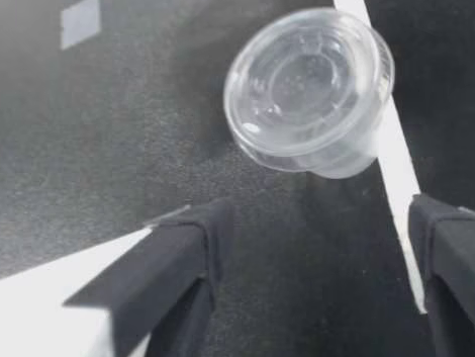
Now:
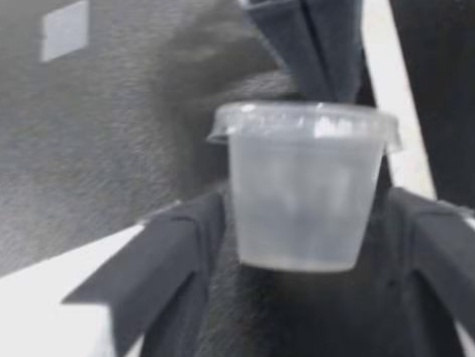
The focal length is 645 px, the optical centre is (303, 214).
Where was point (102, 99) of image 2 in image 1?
[115, 87]
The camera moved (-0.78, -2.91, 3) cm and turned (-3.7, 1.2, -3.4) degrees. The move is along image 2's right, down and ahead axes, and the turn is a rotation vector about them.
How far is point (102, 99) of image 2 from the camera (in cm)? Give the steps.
In image 1: (115, 87)
Lens distortion: small
Corrected for the turn = (115, 87) rotated by (3.7, -1.2, 3.4) degrees = (106, 31)
Parallax in y = 31 - 99 = -68 px
Pixels from centre = 31 - 214 = -183 px
Depth = (focal length * move down - pixels from centre * move ahead) / parallax = (645 * (-2.91) - (-183) * 3) / (-68) = (-1876.95 - (-549)) / (-68) = -1327.95 / (-68) = 19.5 cm
